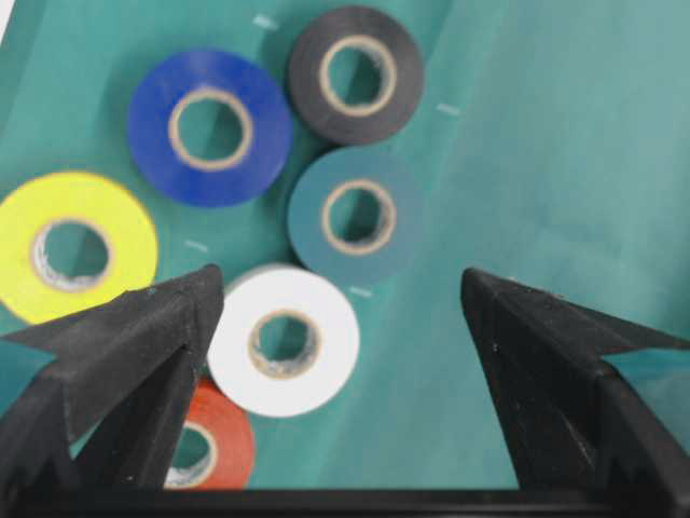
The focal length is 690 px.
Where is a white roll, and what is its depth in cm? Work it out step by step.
Position in the image: (285, 339)
Endpoints: (265, 414), (307, 272)
Size in the image = sqrt((307 - 265)^2 + (414 - 272)^2) = 148 px
Physical size ≈ 7.8 cm
Distance = focal length * physical size / size in the image = 690 * 7.8 / 148 = 36.4 cm
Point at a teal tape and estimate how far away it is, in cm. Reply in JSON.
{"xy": [355, 217], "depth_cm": 36.7}
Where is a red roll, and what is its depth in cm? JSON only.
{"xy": [205, 441], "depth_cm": 37.1}
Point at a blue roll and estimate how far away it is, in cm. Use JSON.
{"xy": [207, 125], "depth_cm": 34.4}
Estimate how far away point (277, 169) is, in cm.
33.6
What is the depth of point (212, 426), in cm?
35.1
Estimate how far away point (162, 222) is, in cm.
34.9
